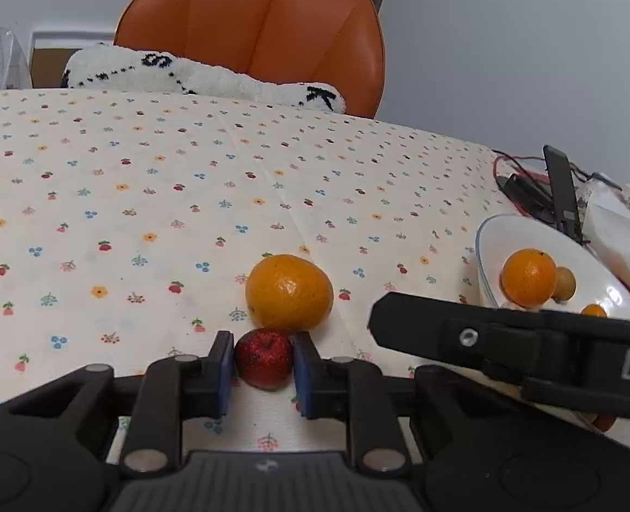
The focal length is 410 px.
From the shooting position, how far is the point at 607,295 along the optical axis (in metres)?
0.28

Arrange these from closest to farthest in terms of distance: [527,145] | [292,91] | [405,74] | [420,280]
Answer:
[420,280] < [292,91] < [527,145] < [405,74]

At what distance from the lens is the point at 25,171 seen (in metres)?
0.21

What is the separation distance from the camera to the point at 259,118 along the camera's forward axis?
36.9 centimetres

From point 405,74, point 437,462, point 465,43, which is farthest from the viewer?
point 405,74

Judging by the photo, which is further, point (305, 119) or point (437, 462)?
point (305, 119)

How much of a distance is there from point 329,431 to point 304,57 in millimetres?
653

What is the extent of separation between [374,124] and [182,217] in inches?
12.02

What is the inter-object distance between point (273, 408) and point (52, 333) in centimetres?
9.7

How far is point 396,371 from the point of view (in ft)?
0.62

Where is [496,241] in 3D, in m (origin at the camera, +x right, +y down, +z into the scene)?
(0.126, -0.009, 0.260)

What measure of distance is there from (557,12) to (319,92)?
79.6 centimetres

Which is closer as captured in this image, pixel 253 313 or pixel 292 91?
pixel 253 313

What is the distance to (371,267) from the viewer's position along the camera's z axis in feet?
0.81

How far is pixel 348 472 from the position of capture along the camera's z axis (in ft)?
0.19

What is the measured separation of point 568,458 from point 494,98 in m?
1.23

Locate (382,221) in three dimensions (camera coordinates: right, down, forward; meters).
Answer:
(0.049, -0.025, 0.292)

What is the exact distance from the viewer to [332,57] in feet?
2.09

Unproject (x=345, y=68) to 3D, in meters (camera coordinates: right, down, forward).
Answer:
(0.057, -0.311, 0.628)

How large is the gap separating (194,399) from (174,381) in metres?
0.01

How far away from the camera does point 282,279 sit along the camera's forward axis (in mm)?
167

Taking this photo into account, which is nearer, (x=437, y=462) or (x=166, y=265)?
(x=437, y=462)

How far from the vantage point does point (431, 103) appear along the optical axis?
1304 millimetres
